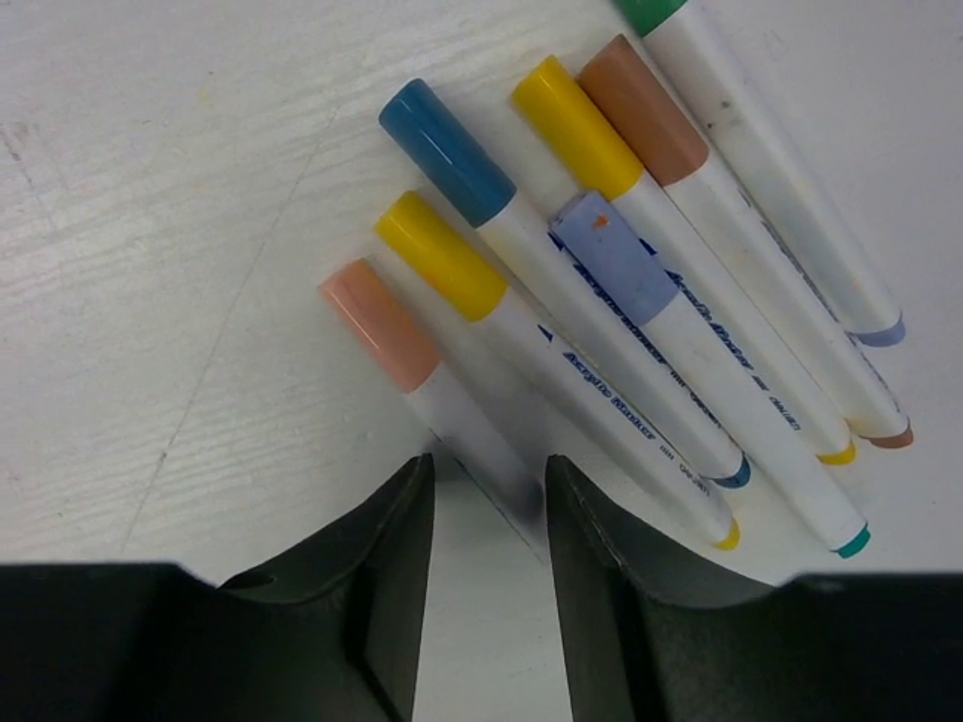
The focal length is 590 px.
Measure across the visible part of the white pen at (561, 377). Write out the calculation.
Actual size ~ 1.3 cm
Edge pixels: (546, 393), (582, 356)
Apparent size = sqrt((582 - 546)**2 + (393 - 356)**2) = 52 px
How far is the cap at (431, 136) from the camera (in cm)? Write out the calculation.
Actual size ~ 3.0 cm
Edge pixels: (395, 95), (498, 211)
Apparent size = sqrt((498 - 395)**2 + (211 - 95)**2) = 155 px
Depth = focal length * actual size / apparent size = 590 * 3.0 / 155 = 11.4 cm
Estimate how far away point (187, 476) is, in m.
0.149
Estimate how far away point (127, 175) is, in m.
0.125
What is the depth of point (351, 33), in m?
0.120
